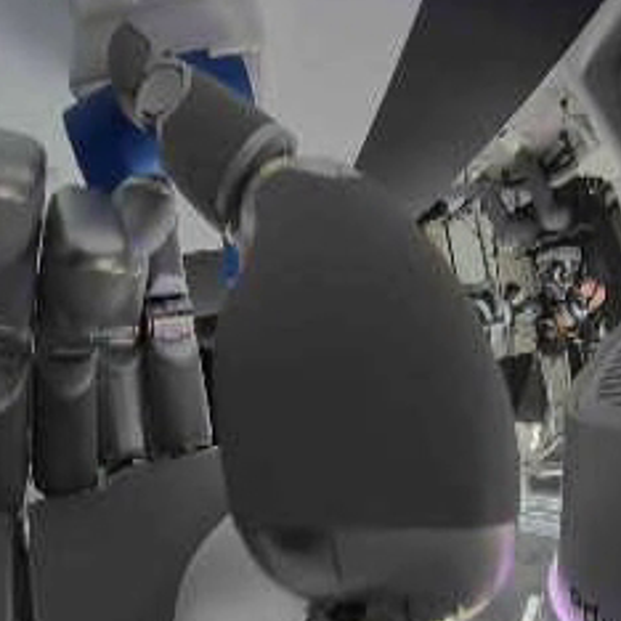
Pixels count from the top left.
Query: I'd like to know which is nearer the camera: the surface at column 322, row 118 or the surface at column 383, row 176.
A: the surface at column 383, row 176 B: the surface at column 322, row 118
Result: B
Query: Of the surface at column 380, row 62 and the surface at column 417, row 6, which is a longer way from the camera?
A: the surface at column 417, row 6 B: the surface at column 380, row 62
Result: B
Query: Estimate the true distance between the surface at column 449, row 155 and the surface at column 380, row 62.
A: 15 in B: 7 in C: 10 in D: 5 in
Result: D
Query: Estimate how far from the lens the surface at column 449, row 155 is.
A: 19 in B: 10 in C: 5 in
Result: B
